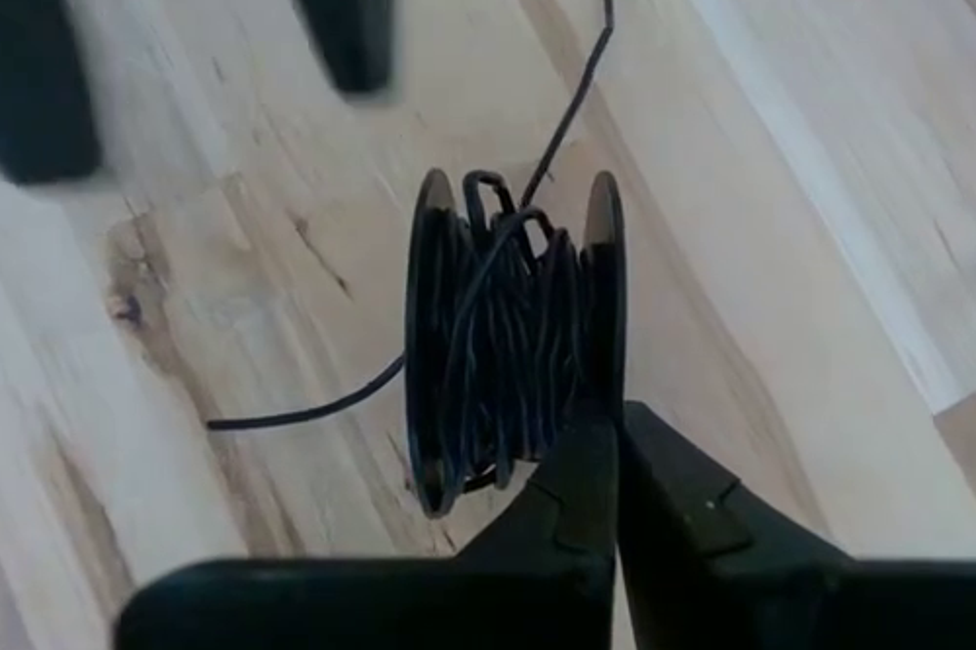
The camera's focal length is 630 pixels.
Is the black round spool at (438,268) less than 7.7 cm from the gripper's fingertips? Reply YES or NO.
YES
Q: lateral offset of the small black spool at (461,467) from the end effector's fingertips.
left: 2.7 cm
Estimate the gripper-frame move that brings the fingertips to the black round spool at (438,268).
left: 3.2 cm; up: 2.5 cm; forward: 1.6 cm
